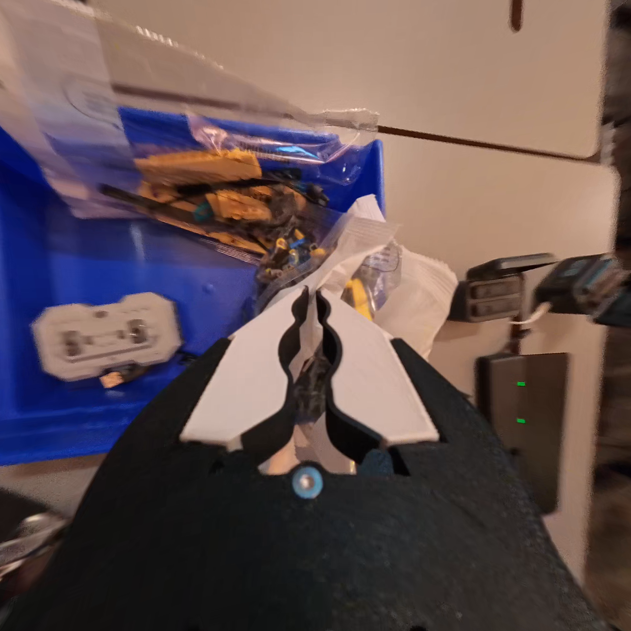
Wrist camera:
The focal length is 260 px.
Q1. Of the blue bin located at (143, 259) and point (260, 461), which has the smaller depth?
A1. That would be point (260, 461).

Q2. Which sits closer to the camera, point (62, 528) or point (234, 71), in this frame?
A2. Point (62, 528).

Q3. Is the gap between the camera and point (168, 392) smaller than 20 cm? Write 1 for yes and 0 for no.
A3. 1

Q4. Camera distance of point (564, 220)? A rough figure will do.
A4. 37 cm.

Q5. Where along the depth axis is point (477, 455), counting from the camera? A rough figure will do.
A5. Somewhere near 6 cm.

